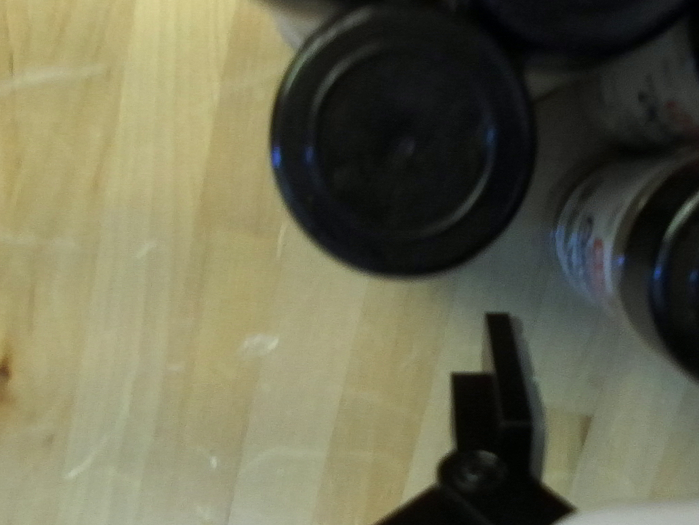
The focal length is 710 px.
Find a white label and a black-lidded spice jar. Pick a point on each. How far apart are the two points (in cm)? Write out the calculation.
White label: at (647, 98), depth ≈ 15.6 cm
Black-lidded spice jar: at (403, 136), depth ≈ 11.5 cm
Offset in the image plane ≈ 5.5 cm
Depth offset = 15.6 − 11.5 = 4.1 cm
Distance = √(offset in the image plane² + depth offset²) = √(5.5² + 4.1²) = 6.9 cm
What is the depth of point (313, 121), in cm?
11.4
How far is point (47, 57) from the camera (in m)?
0.212
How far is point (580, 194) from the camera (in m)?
0.197
